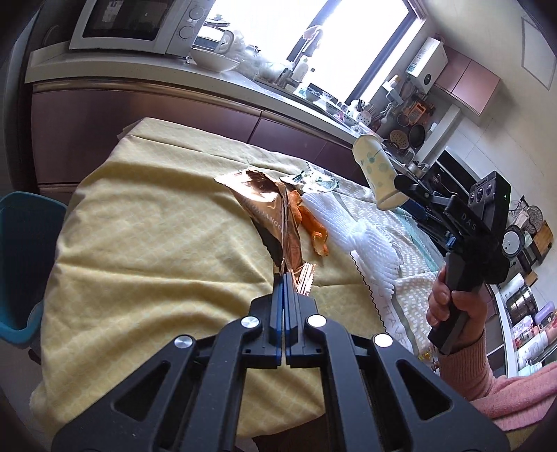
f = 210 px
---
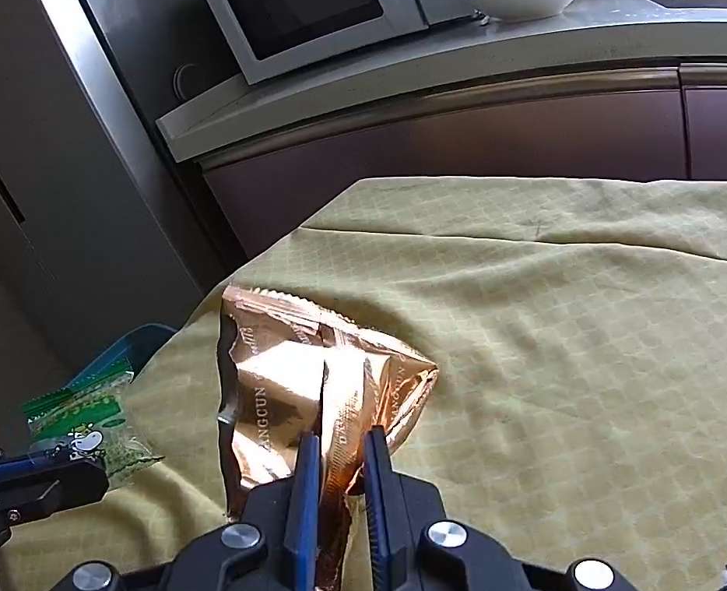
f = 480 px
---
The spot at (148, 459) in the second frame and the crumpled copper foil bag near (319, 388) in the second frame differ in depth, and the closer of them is the crumpled copper foil bag near (319, 388) in the second frame.
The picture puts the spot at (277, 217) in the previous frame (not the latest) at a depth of 11.9 cm.
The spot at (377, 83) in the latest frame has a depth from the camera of 54.8 cm.
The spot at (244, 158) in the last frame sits 70.0 cm from the camera.
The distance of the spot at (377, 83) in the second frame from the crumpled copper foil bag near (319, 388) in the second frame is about 50.3 cm.
